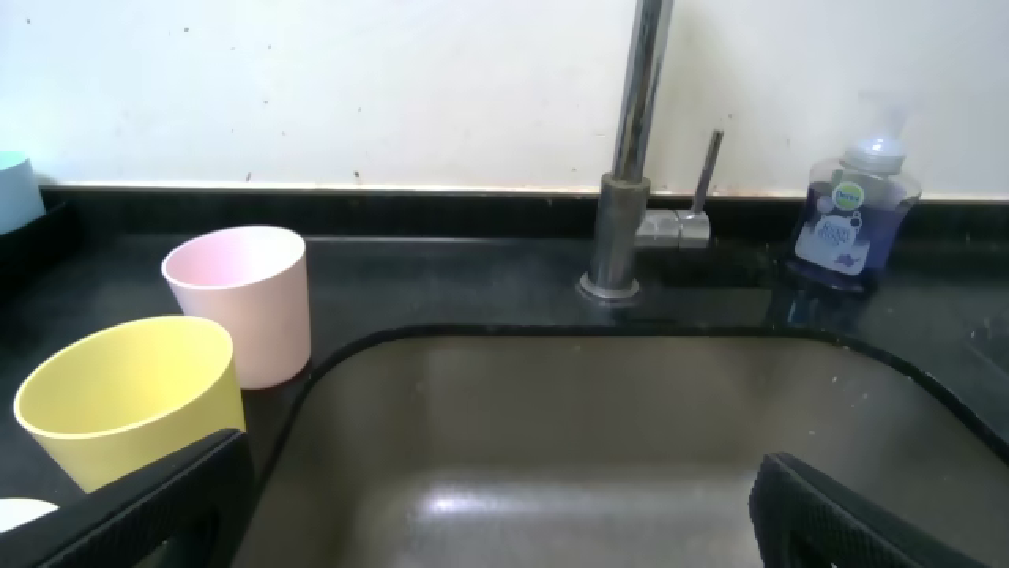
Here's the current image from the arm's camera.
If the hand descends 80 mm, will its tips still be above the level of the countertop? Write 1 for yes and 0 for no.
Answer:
1
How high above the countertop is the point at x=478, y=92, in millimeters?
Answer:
137
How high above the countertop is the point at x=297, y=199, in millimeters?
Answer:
41
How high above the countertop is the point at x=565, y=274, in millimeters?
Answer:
0
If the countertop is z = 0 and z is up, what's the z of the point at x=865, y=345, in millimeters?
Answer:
0
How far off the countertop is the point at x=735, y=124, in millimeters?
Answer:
115
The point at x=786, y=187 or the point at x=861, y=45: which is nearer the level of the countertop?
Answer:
point at x=786, y=187
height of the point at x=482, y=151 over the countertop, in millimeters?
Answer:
84
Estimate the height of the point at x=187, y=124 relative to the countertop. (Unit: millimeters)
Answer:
105
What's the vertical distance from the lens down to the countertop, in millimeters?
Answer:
237
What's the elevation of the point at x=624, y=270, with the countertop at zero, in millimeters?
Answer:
24
